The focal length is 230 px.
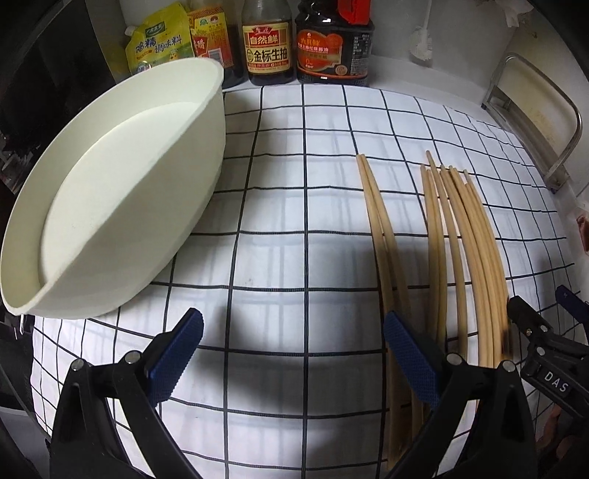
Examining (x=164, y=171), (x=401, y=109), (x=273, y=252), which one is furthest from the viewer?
(x=401, y=109)

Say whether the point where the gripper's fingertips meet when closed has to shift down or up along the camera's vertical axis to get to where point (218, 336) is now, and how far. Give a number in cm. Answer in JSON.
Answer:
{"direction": "down", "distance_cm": 1.9}

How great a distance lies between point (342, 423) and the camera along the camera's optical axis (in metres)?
0.10

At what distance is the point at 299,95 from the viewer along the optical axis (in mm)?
210

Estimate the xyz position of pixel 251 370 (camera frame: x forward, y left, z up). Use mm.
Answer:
(115, 24, -71)

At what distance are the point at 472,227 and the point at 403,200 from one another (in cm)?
7.0

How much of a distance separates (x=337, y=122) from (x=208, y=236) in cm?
16.8

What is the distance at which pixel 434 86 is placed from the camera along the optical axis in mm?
268

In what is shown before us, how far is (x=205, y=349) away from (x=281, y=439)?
0.07 m

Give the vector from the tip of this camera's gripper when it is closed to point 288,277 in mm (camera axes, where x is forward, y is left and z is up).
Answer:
(8, 3, 16)

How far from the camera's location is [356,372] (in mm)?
112

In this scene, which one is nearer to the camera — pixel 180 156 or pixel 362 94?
pixel 180 156

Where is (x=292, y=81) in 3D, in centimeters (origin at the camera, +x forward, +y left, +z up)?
(25.8, 0.1, 23.6)

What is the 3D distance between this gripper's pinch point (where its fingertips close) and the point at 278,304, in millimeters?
9

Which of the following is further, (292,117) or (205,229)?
(292,117)

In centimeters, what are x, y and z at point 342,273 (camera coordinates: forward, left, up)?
(13.9, -3.1, -1.6)

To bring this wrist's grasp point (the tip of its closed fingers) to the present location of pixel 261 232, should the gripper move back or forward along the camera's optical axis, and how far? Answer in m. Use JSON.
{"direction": "forward", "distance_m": 0.022}

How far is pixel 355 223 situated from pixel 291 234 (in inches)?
1.80

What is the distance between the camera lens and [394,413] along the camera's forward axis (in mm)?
98

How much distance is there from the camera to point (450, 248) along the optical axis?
142 millimetres

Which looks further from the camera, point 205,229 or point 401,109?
point 401,109

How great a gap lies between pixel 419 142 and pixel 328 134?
0.10 metres

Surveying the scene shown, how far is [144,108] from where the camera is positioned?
206mm

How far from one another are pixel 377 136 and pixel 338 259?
14.0 cm

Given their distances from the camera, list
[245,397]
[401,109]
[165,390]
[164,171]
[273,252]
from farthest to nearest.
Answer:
[401,109], [273,252], [245,397], [164,171], [165,390]

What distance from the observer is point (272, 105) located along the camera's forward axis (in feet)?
0.70

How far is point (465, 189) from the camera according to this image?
0.17 metres
